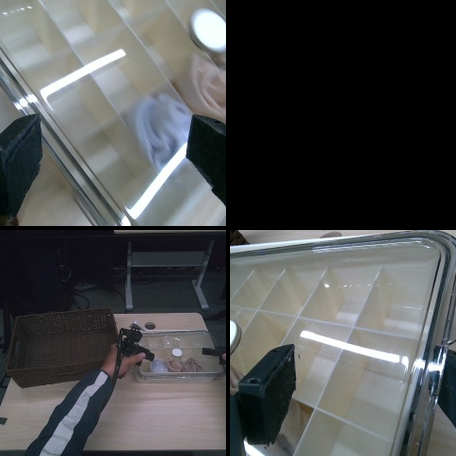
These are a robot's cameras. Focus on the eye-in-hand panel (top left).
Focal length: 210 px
Input: Which sits further from the lens, point (x=142, y=215) or the white rolled cloth at pixel (x=160, y=127)?
Output: point (x=142, y=215)
Input: checking depth order, point (x=171, y=136) or point (x=39, y=84) nearer the camera?
Output: point (x=171, y=136)
Input: Distance of point (x=50, y=212) from the lens?
Output: about 16.5 centimeters
